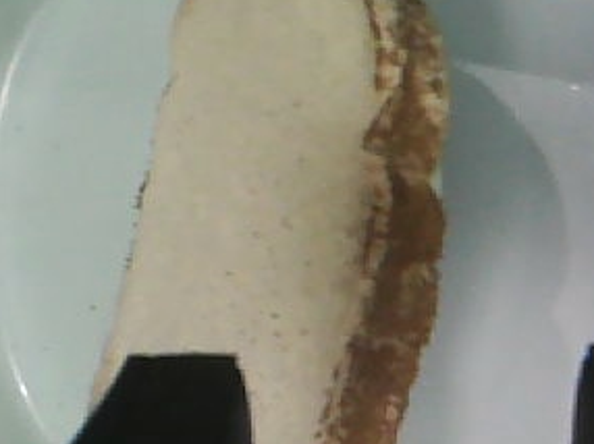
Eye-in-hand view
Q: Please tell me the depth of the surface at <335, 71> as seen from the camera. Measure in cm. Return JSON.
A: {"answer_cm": 19.1}
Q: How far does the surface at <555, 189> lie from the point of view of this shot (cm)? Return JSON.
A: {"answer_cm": 21.1}
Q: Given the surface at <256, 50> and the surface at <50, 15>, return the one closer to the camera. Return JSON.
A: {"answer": "surface at <256, 50>"}
